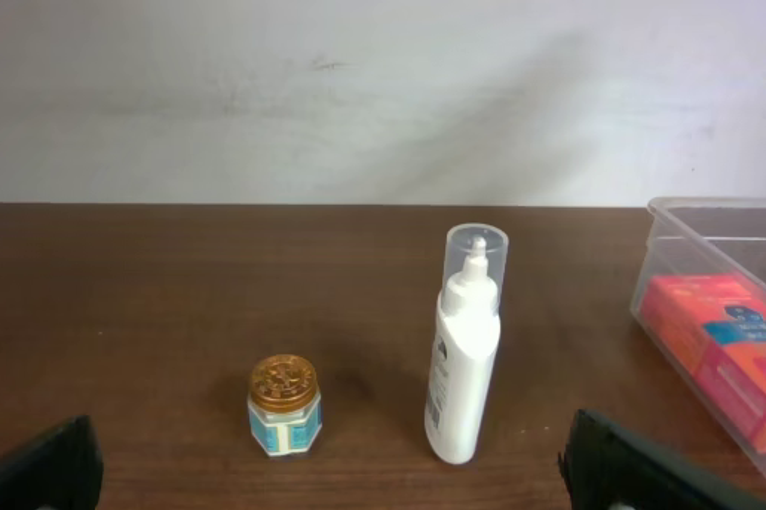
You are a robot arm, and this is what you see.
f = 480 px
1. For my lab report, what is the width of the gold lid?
3.8 cm.
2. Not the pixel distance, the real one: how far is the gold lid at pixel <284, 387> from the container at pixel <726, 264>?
28.6 cm.
